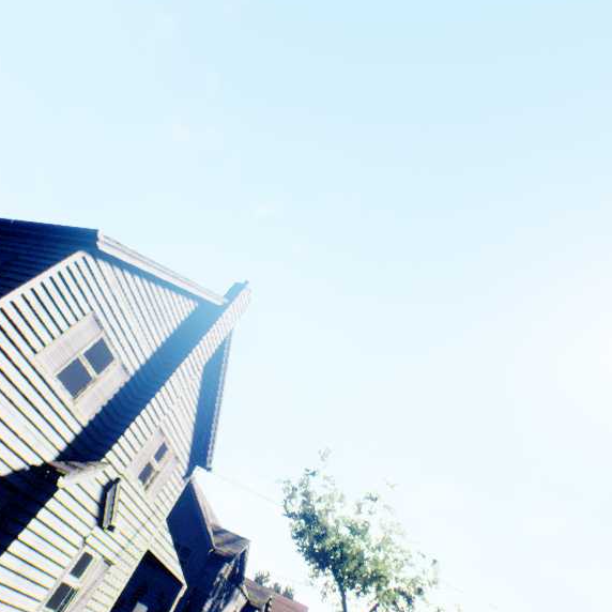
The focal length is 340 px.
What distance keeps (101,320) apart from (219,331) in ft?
16.0

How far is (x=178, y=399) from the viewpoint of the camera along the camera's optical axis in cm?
1214

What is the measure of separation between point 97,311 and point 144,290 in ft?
5.30

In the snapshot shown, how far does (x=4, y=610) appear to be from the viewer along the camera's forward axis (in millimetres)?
6691

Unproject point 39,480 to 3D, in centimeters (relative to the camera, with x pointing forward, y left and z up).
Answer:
(760, 625, -408)

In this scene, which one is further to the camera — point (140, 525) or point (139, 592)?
point (139, 592)

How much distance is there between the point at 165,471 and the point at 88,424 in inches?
176

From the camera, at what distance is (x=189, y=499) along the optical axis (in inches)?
1067

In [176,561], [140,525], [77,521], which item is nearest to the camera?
[77,521]

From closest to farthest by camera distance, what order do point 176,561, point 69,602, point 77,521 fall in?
1. point 77,521
2. point 69,602
3. point 176,561

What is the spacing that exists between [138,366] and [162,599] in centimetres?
2202

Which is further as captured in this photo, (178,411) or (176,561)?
(176,561)

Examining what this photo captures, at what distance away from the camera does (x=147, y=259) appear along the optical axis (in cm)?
908

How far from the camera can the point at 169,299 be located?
10.9 meters

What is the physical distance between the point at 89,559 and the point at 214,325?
797cm

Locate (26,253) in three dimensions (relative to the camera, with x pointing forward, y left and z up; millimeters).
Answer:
(7880, 6707, 1249)

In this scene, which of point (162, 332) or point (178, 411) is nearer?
point (162, 332)

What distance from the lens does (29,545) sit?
22.9ft

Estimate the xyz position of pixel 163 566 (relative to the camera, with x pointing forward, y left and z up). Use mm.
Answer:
(13764, 6018, -10866)

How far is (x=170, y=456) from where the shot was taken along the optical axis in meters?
12.2

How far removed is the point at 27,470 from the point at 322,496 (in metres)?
30.1

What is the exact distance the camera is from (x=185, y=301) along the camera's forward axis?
1168 centimetres

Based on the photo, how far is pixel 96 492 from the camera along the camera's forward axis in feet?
27.9
